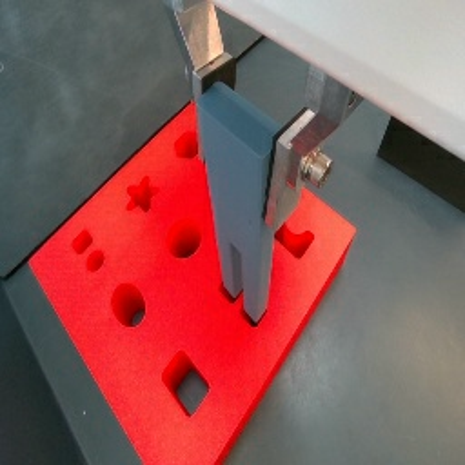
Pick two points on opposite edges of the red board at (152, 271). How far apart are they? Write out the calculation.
True size ≈ 23.2 cm
Edge pixels: (75, 215), (278, 365)
Size in the image = √((278 - 75)² + (365 - 215)²) = 252 px
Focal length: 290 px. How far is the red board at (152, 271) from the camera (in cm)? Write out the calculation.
Distance from the camera = focal length · true size / size in the image = 290 · 23.2 / 252 = 26.7 cm
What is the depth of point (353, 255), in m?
0.31
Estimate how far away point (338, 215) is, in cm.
27.4
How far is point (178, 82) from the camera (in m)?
0.41
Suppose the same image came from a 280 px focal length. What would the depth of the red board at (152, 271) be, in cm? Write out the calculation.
Distance from the camera = focal length · true size / size in the image = 280 · 23.2 / 252 = 25.8 cm
